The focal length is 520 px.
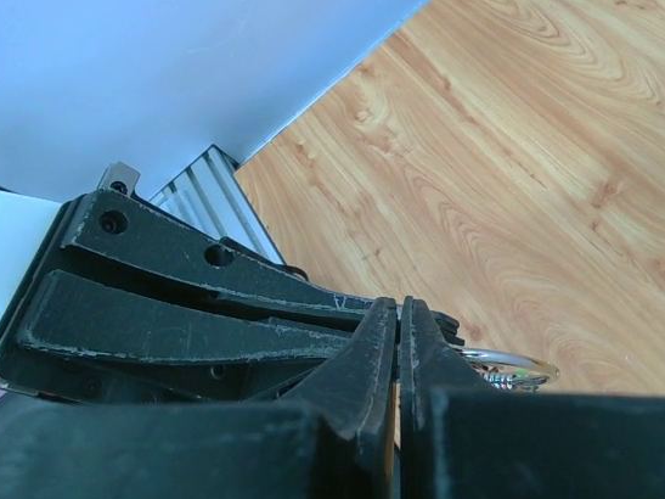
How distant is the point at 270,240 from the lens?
0.600m

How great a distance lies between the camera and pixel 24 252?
16.8 centimetres

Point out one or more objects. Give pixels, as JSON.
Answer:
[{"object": "keyring", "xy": [512, 365]}]

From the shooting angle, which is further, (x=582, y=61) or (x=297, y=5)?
(x=297, y=5)

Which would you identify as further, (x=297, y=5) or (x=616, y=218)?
(x=297, y=5)

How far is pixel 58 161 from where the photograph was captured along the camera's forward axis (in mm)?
619

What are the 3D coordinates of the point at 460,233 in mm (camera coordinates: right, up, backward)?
(124, 16, -493)

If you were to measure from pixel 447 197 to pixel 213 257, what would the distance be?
37.4 centimetres

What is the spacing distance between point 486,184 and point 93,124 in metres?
0.431

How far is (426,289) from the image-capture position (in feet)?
1.610

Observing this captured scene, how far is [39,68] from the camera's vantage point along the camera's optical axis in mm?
537

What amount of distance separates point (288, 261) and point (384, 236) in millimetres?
114

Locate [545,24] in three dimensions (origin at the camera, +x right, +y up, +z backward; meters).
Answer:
(0.224, 0.236, -0.523)

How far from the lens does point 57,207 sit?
0.566 ft

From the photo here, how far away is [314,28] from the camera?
0.634 meters

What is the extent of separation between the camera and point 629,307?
399 millimetres

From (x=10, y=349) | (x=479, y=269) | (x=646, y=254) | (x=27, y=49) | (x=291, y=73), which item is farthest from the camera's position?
(x=291, y=73)

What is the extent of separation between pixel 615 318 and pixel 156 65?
1.720 ft
